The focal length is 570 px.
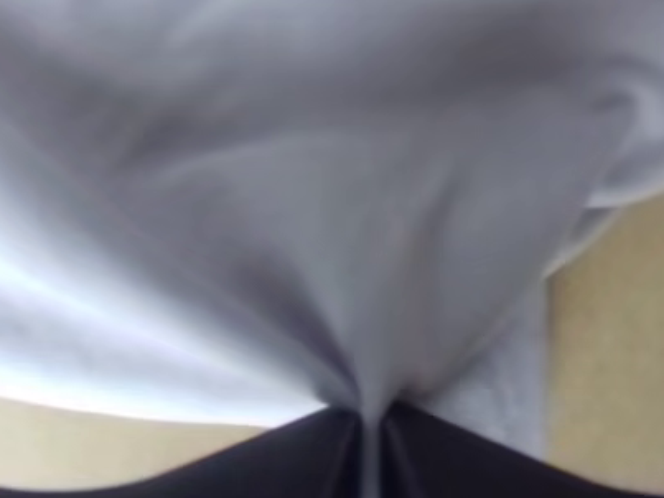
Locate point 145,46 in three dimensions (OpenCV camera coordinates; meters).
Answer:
(-0.049, -0.052, 0.136)

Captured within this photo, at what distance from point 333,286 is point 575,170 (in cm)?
8.2

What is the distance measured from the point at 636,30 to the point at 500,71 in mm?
67

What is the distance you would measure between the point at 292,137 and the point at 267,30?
0.103 ft

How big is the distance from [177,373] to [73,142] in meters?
0.062

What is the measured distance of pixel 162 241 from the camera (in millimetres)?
130

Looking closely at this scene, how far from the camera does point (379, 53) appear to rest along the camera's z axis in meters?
0.151

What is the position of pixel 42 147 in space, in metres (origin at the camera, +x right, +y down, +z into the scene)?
(-0.071, -0.025, 0.125)

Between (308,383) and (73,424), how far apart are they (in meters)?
0.059

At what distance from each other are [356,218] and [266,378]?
0.146 feet

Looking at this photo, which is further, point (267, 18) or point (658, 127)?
point (658, 127)

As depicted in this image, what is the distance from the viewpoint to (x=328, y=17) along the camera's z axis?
14.9 centimetres

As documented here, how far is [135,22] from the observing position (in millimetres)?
135

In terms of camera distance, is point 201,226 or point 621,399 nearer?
point 201,226

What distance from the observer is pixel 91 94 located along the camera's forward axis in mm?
131

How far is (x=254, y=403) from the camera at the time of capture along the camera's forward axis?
0.433ft

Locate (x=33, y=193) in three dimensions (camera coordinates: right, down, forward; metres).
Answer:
(-0.072, -0.014, 0.123)

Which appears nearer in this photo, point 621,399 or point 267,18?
point 267,18

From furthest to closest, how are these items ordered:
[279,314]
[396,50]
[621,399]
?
[621,399]
[396,50]
[279,314]

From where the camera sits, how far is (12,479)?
11.6 cm

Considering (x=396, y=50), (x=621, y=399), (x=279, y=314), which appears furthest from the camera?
(x=621, y=399)

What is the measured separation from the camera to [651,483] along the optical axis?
18.1cm

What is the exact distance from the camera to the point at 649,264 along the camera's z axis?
0.186m
